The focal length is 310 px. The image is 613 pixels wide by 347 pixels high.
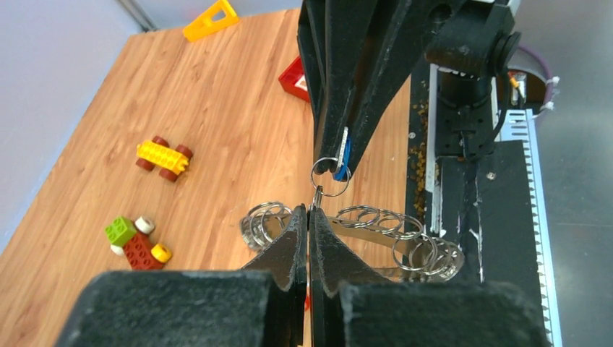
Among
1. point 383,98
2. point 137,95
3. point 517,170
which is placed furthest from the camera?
point 137,95

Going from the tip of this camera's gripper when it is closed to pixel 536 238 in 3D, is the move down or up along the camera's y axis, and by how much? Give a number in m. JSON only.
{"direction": "down", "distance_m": 0.051}

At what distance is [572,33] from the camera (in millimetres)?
440

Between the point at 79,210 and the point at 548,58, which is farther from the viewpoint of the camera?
the point at 79,210

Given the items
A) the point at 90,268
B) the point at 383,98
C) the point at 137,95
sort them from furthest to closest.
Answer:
1. the point at 137,95
2. the point at 90,268
3. the point at 383,98

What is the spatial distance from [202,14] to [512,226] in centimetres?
73.8

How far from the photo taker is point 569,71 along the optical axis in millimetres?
415

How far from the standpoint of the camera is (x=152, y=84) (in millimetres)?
672

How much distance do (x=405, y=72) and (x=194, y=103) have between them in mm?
563

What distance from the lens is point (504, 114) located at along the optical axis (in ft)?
1.34

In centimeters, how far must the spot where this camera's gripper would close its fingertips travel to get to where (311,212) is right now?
1.5

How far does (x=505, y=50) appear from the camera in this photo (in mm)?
323

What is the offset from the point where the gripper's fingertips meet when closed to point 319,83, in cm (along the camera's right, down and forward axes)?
(0.5, -6.4, 0.7)

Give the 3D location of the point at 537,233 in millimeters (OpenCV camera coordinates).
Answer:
(246, 62, 338)

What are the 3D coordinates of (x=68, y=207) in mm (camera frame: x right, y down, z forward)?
(-449, 59, 570)

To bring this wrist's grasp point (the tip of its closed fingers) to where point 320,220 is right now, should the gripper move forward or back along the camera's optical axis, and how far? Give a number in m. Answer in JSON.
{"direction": "back", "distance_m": 0.029}

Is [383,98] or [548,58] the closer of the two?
[383,98]

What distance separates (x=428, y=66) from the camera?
1.615ft

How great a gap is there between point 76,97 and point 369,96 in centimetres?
79.7

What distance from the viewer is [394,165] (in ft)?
1.40

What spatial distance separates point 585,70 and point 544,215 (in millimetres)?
219

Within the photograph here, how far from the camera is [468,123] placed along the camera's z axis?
0.41 m

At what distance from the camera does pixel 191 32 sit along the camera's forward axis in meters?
0.70

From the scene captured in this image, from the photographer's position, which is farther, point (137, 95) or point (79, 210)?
point (137, 95)

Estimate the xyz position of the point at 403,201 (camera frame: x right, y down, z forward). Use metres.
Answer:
(0.118, 0.032, 0.401)

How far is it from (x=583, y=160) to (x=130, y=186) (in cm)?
66.5

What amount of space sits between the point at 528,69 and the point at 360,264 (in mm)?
490
